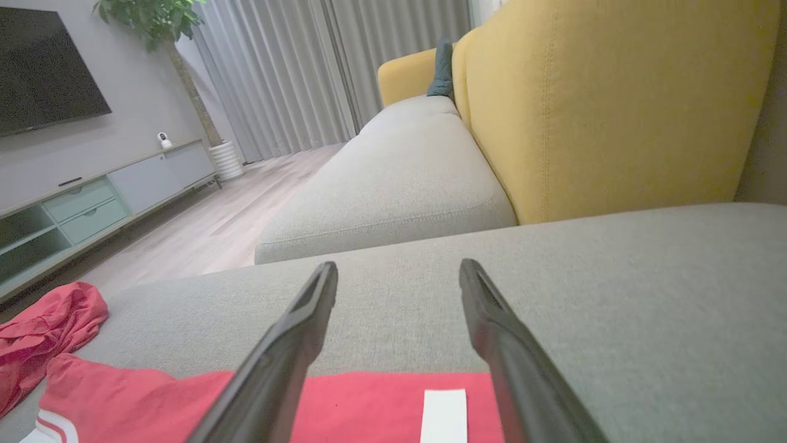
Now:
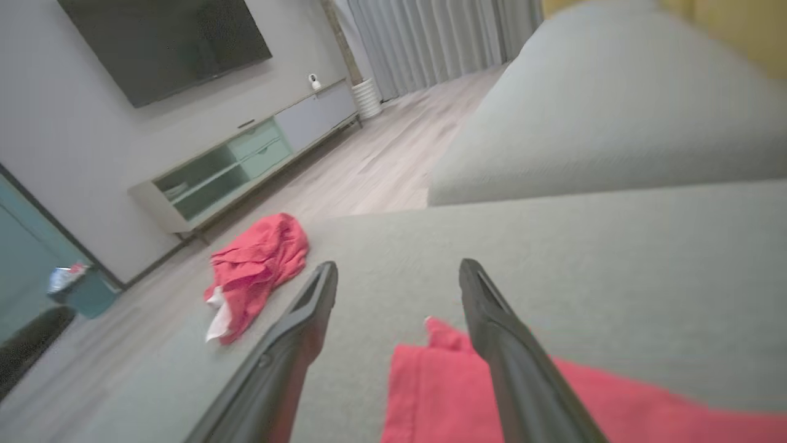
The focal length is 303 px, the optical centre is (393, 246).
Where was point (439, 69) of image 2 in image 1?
[303, 138]
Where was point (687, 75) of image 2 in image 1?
[438, 164]
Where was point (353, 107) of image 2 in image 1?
[211, 168]
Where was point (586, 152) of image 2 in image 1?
[367, 219]
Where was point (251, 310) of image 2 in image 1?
[24, 385]
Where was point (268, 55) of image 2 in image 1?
[106, 110]
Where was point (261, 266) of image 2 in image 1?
[40, 338]
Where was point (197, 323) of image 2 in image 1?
out of view
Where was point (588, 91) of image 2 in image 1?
[378, 173]
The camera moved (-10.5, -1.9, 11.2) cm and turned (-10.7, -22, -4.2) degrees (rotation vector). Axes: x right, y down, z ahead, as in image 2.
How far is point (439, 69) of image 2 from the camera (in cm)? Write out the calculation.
In image 1: (303, 138)
Lens distortion: small
Without the rotation = (303, 138) rotated by (10.7, 22, 4.2) degrees = (430, 71)
Disparity in x = 430 − 439 = -9 px, too small to triangulate
Depth ≈ 345.1 cm
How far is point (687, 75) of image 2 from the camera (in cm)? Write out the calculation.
In image 1: (438, 164)
Lens distortion: too large to triangulate
Depth ≈ 47.9 cm
